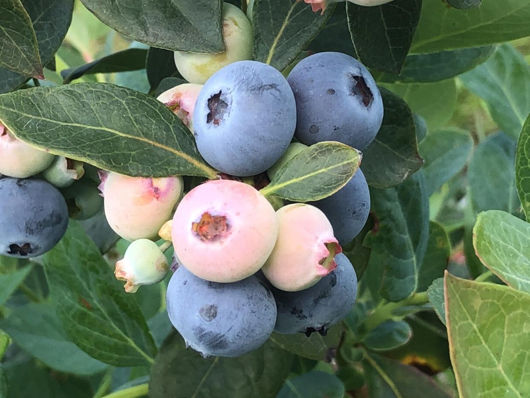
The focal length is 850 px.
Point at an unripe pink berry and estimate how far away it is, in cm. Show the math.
Position in the image: (224, 231)
Opposite edges: (175, 250), (273, 210)
Span in the image = √((273 − 175)² + (250 − 210)²) = 106 px
Real span ≈ 1.4 cm
Distance from the camera = focal length × real span / span in the image = 850 × 1.4 / 106 = 11.2 cm
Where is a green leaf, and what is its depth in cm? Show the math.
Position in the image: (96, 303)
Opposite edges: (59, 242), (134, 364)
Span in the image = √((134 − 59)² + (364 − 242)²) = 143 px
Real span ≈ 3.1 cm
Distance from the camera = focal length × real span / span in the image = 850 × 3.1 / 143 = 18.4 cm
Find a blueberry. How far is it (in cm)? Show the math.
Position in the image: (245, 118)
Opposite edges: (228, 173), (260, 63)
Span in the image = √((260 − 228)² + (173 − 63)²) = 115 px
Real span ≈ 1.6 cm
Distance from the camera = focal length × real span / span in the image = 850 × 1.6 / 115 = 11.8 cm
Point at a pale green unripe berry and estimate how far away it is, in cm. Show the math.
Position in the image: (220, 60)
Opposite edges: (185, 79), (249, 21)
Span in the image = √((249 − 185)² + (79 − 21)²) = 86 px
Real span ≈ 1.4 cm
Distance from the camera = focal length × real span / span in the image = 850 × 1.4 / 86 = 13.8 cm
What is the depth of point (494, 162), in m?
0.220
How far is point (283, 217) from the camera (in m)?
0.116
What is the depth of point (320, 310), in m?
0.126
